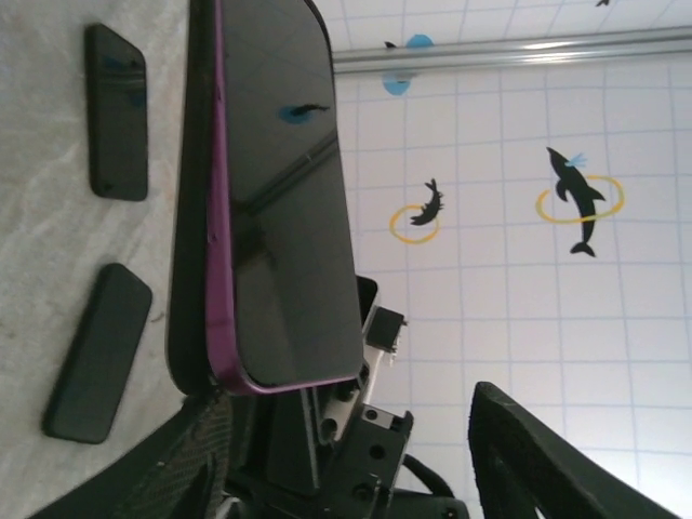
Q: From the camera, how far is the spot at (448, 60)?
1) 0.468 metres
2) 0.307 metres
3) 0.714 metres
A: 3) 0.714 metres
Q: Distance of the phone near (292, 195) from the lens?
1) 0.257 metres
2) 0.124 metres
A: 2) 0.124 metres
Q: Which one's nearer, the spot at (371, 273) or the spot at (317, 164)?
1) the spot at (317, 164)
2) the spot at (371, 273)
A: 1) the spot at (317, 164)
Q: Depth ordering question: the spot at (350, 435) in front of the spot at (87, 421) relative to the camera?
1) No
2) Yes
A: 2) Yes
